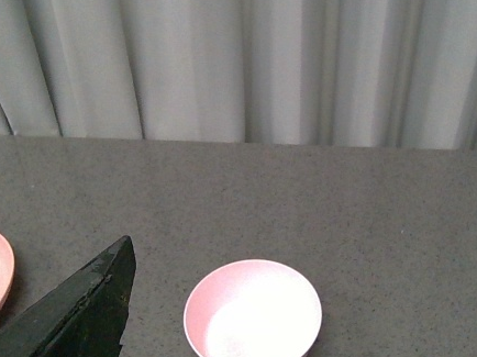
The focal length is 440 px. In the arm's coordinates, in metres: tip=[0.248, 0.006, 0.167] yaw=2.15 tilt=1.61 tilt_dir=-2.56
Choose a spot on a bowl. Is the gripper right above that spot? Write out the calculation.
Bowl: pixel (253, 323)
Going straight down, the gripper lands: below the picture
Gap right in the picture ≈ -0.032 m
Gap up in the picture ≈ 0.219 m
Picture right, in the arm's axes = (cos(yaw), sin(yaw)) = (cos(2.15), sin(2.15)) = (-0.547, 0.837)
Picture up, in the arm's axes = (-sin(yaw), cos(yaw)) = (-0.837, -0.547)
Move = gap right × picture right + gap up × picture up = -0.032 × (-0.547, 0.837) + 0.219 × (-0.837, -0.547) = (-0.166, -0.147) m
New position = tip + move = (0.248, 0.006) + (-0.166, -0.147) = (0.082, -0.141) m
Distance to move = √((-0.166)² + (-0.147)²) = 0.222 m
Lined up (within 0.02 m)? 0.222 ≥ 0.02, so no
